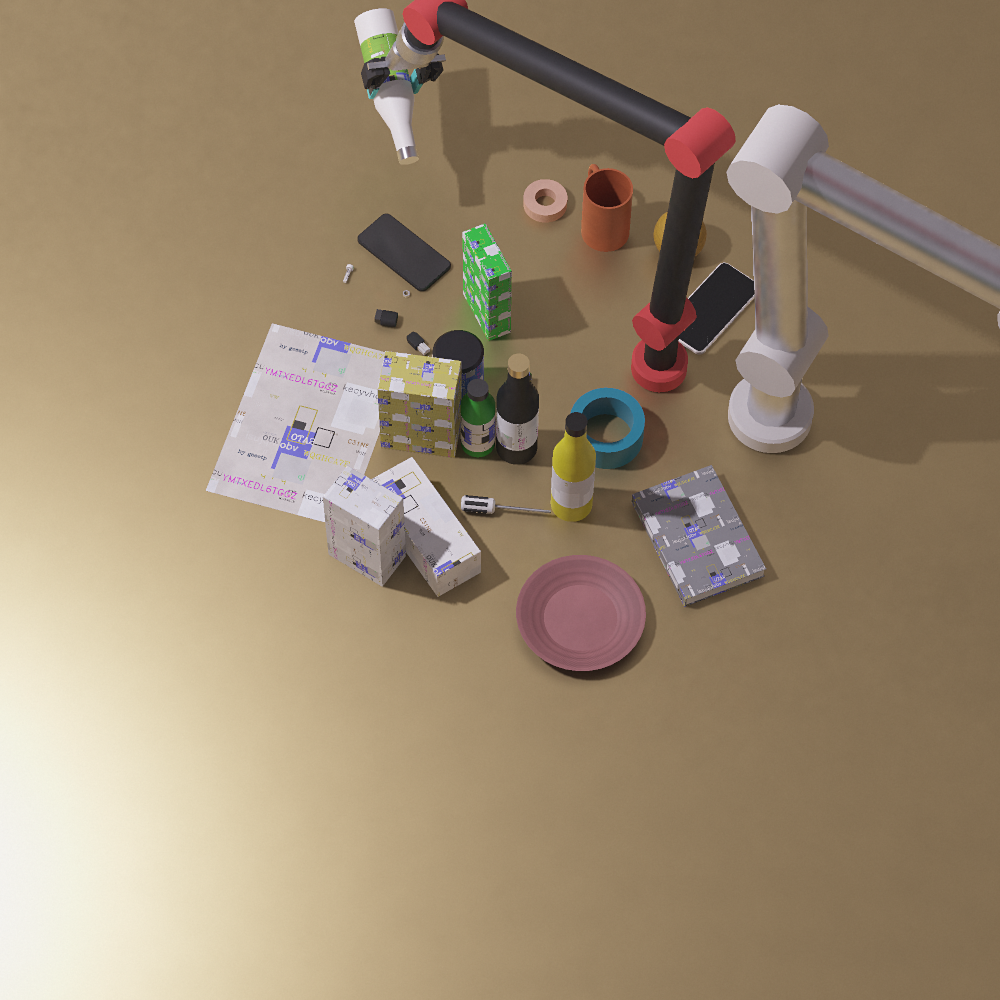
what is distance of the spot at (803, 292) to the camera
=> 3.76 m
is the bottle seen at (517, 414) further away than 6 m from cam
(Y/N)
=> N
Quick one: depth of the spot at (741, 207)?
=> 4.25 m
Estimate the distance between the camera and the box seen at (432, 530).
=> 3.91 m
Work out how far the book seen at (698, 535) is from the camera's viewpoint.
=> 3.95 m
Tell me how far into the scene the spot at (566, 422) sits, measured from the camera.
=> 3.80 m
